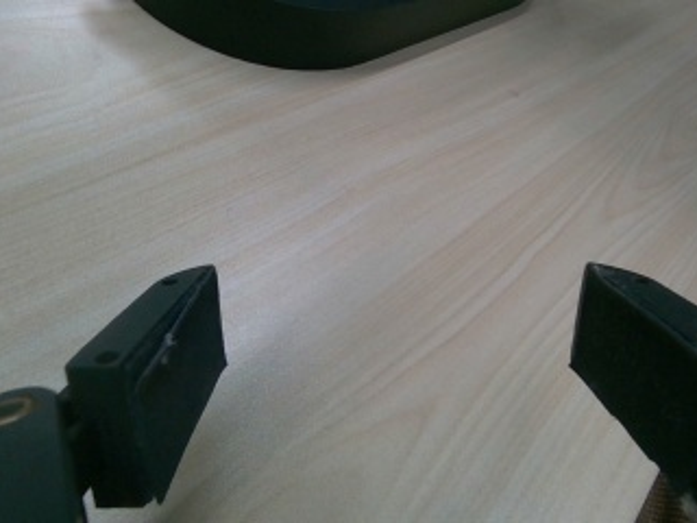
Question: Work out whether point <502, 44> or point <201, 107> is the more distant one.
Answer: Point <502, 44>, it's more distant.

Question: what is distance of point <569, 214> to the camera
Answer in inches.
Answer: Looks like 8.4 inches.

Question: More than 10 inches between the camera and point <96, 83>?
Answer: nope

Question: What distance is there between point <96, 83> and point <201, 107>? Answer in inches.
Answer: That's roughly 1.4 inches.

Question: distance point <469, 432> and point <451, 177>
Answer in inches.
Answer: It's about 4.1 inches.

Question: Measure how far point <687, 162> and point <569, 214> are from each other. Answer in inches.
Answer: ~4.7 inches

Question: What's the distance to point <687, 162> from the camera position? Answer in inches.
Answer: 10.7 inches or so.

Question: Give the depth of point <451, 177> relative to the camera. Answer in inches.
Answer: That's 7.9 inches.

